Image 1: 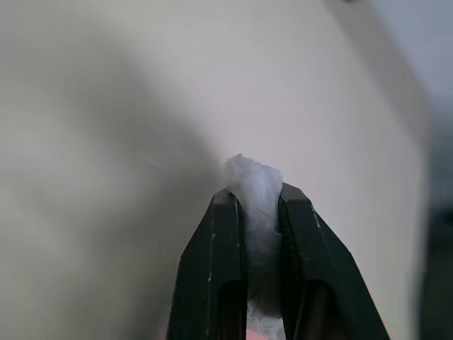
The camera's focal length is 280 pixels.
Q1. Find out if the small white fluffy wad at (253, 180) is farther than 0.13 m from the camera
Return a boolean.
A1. false

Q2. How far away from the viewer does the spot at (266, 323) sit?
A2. The depth is 0.073 m.

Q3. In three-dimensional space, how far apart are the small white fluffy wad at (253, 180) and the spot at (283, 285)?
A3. Just about 0.028 m.

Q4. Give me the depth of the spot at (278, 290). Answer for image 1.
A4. Roughly 0.069 m from the viewpoint.

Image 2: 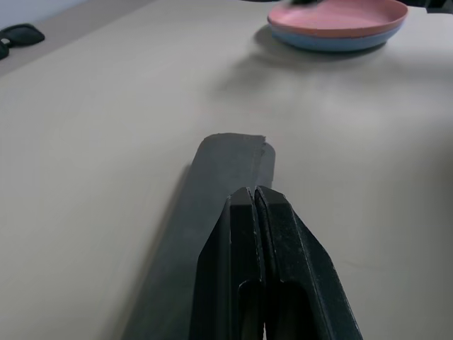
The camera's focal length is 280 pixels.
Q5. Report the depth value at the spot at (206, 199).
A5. 0.160 m from the camera.

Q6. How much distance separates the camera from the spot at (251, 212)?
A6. The spot at (251, 212) sits about 0.073 m away.

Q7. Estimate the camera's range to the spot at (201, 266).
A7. Roughly 0.066 m from the viewpoint.

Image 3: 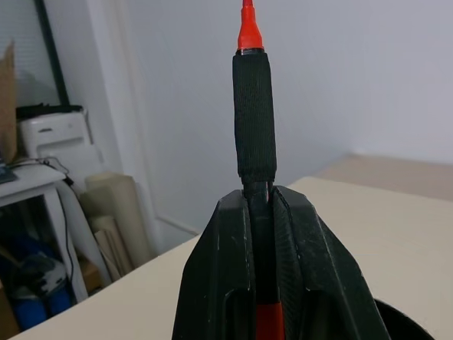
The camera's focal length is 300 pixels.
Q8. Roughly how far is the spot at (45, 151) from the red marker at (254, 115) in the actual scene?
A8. Somewhere around 1.419 m.

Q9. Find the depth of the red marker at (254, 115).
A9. It's about 0.096 m away.

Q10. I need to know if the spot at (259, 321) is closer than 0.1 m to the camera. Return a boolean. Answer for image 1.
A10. true

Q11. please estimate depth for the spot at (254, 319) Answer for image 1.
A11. It's roughly 0.073 m from the lens.

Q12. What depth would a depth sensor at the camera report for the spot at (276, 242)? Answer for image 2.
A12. About 0.064 m from the camera.

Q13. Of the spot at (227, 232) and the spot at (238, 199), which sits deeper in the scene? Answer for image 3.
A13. The spot at (238, 199) is more distant.

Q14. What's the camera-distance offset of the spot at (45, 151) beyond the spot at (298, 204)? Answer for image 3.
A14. Something like 1.200 m.

